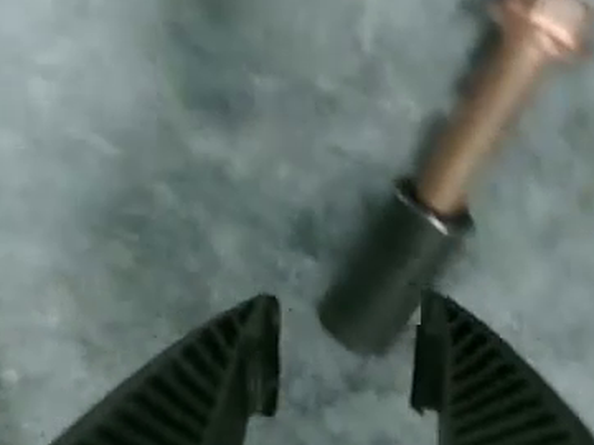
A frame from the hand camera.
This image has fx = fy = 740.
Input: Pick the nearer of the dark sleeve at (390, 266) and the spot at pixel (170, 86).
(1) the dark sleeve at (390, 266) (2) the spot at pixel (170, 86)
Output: 1
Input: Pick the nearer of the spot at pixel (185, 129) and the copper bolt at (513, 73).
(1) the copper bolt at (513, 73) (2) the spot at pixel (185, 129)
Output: 1
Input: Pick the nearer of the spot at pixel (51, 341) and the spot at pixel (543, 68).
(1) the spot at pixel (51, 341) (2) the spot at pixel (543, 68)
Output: 2
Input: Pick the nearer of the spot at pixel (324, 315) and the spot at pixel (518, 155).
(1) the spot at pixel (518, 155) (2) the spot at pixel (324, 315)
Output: 1
